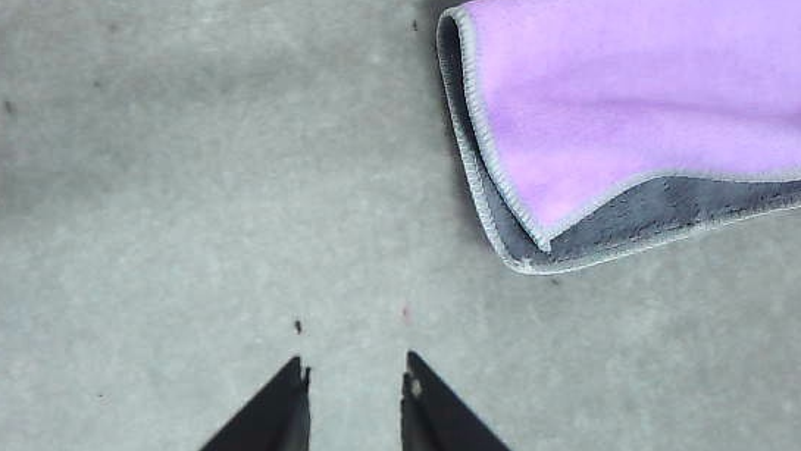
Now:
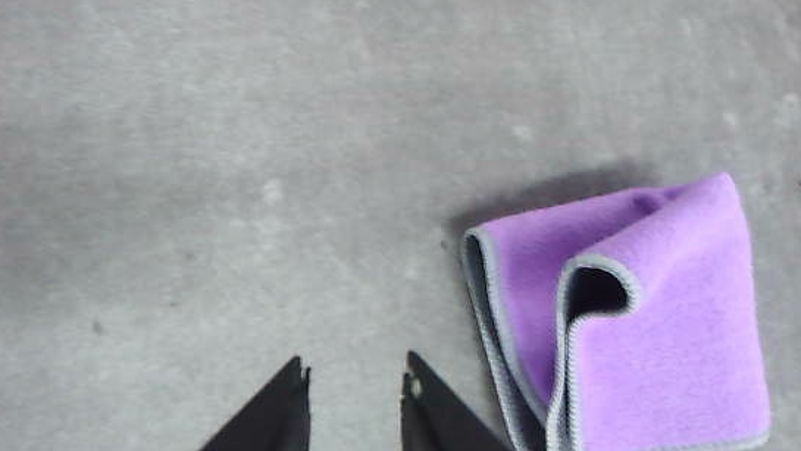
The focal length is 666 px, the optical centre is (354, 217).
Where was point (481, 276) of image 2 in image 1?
[457, 65]
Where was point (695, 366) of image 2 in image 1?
[686, 165]
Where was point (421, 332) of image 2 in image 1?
[385, 125]
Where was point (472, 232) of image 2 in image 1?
[450, 14]
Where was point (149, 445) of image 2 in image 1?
[81, 238]
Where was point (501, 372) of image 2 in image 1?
[476, 170]
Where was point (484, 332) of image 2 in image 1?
[457, 126]
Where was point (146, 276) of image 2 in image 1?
[62, 50]
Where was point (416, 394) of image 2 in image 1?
on the gripper
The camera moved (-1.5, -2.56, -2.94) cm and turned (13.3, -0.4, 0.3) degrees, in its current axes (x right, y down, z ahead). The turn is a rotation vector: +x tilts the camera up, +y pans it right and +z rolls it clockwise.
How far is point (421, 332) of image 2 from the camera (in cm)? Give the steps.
Match in image 1: (385, 125)
Lens distortion: small
With the camera's turn undone = (385, 125) rotated by (-13.3, 0.4, -0.3) degrees = (389, 280)
Disparity in y = 280 - 332 = -52 px
Pixels from centre = 280 - 217 = 63 px
Depth = (focal length × move down - pixels from centre × move ahead) / disparity = (666 × (-2.56) - 63 × (-2.94)) / (-52) = (-1704.96 - (-185.22)) / (-52) = -1519.74 / (-52) = 29.2 cm
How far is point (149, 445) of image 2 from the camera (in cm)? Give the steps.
Match in image 1: (81, 238)
Lens distortion: small
With the camera's turn undone = (81, 238) rotated by (-13.3, 0.4, -0.3) degrees = (77, 398)
Disparity in x = 77 - 149 = -72 px
Pixels from centre = 77 - 354 = -277 px
Depth = (focal length × move right - pixels from centre × move ahead) / disparity = (666 × (-1.5) - (-277) × (-2.94)) / (-72) = (-999 - 814.38) / (-72) = -1813.38 / (-72) = 25.2 cm
